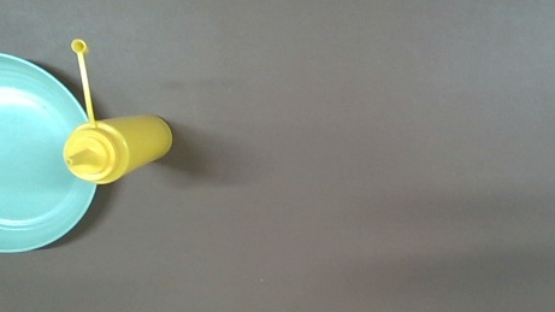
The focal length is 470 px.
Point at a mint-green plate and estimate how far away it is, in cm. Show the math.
Pixel: (6, 192)
Edge pixels: (13, 57), (13, 251)
Apparent size = 251 − 57 = 194 px
Actual size ≈ 19.4 cm
Distance from the camera = focal length × actual size / apparent size = 470 × 19.4 / 194 = 47.0 cm
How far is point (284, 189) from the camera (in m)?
0.503
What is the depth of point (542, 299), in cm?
54.7
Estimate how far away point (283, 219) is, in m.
0.510
